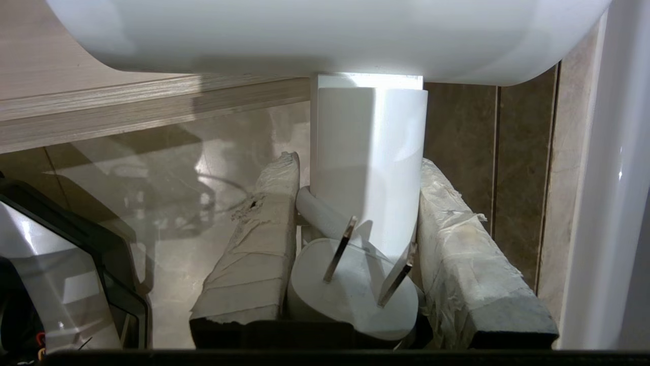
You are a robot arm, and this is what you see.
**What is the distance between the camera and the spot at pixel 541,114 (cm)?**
34.5 centimetres

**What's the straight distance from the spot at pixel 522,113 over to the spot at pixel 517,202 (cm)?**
10.2 centimetres

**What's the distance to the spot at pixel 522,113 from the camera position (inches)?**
14.4 inches

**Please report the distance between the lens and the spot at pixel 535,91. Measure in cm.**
34.7 centimetres

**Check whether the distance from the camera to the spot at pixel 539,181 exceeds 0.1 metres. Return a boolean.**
True

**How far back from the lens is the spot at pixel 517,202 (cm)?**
38.0 centimetres

